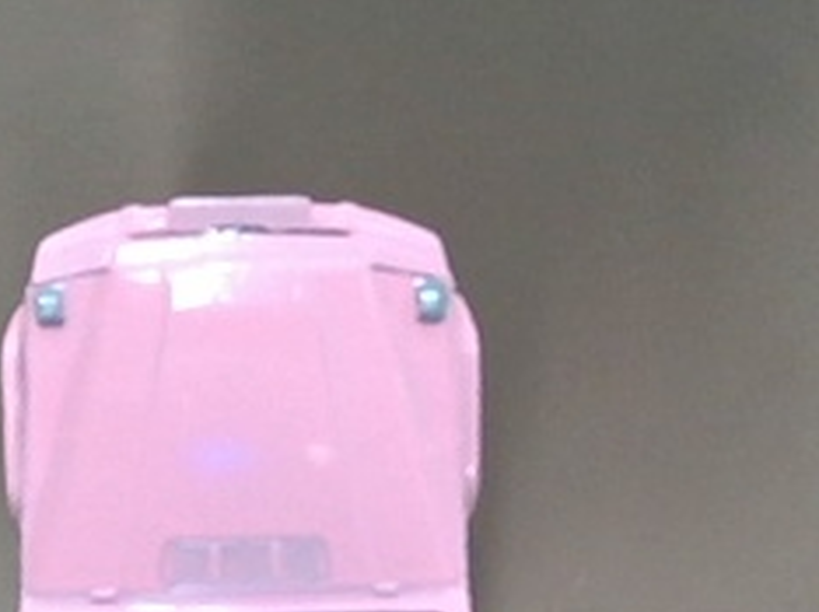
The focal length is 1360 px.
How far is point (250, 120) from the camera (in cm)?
22.6
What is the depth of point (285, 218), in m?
0.150
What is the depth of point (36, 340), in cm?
14.4
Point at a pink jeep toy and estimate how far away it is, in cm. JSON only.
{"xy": [239, 375], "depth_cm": 13.9}
